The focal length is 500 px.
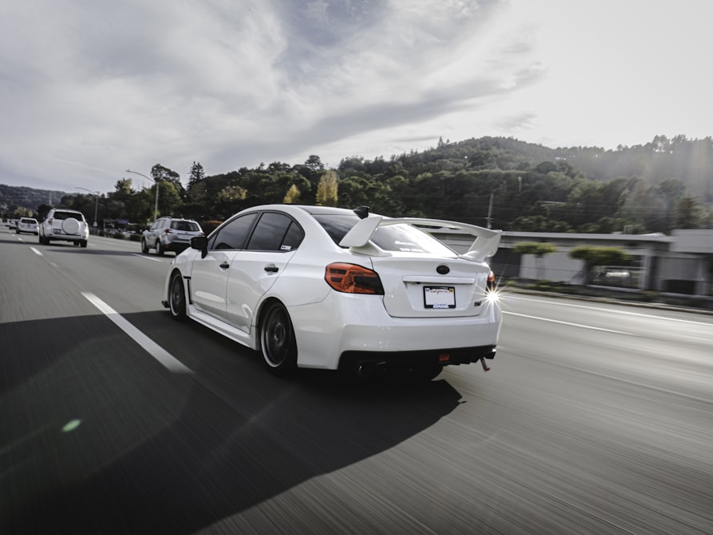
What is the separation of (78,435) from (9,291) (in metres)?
7.13

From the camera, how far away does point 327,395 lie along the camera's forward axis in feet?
12.8

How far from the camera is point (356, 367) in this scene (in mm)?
3637

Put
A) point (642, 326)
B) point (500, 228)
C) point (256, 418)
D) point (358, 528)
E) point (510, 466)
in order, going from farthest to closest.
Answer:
point (642, 326), point (500, 228), point (256, 418), point (510, 466), point (358, 528)

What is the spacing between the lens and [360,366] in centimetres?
363

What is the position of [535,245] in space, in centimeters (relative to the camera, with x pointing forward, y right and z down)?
(2568, 915, -115)

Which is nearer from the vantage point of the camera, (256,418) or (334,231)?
(256,418)

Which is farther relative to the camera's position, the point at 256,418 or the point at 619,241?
the point at 619,241

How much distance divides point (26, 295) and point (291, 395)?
6.57 m

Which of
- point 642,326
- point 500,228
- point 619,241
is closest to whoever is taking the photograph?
point 500,228

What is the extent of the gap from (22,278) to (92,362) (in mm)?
7474

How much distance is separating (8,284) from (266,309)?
7.63 metres

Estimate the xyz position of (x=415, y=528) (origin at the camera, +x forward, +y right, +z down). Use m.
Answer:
(2.17, 0.26, 1.13)

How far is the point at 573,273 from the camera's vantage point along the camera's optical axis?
76.2 ft

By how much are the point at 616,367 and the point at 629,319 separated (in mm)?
6105

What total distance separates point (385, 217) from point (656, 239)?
30922 millimetres

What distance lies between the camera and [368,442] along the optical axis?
3059mm

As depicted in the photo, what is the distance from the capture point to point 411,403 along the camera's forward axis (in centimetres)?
382

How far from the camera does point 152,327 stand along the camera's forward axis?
617 cm

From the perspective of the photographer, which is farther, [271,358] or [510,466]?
[271,358]

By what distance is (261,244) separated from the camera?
16.0ft

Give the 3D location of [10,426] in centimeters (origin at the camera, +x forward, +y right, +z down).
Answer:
(299, -207, 95)

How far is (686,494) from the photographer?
103 inches
